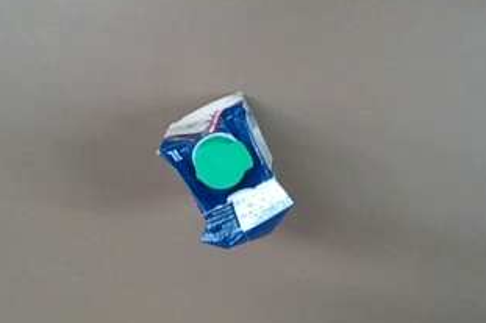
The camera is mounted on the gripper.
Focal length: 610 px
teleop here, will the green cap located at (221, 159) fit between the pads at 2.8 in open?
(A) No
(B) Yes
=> (B) Yes
